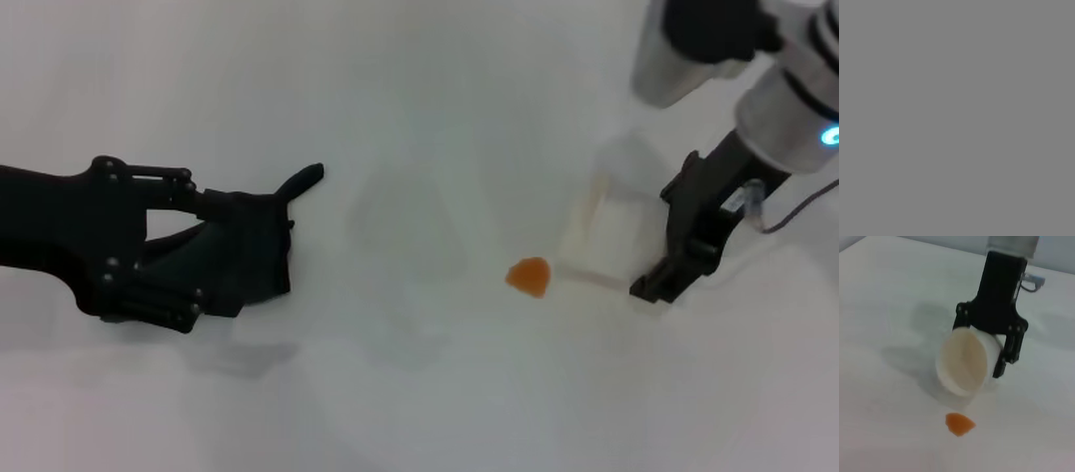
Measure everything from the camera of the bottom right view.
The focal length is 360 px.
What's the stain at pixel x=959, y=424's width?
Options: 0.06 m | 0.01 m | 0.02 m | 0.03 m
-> 0.03 m
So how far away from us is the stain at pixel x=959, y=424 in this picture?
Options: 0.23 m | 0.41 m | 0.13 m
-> 0.41 m
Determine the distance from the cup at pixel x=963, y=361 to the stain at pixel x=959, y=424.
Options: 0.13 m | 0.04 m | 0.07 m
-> 0.07 m
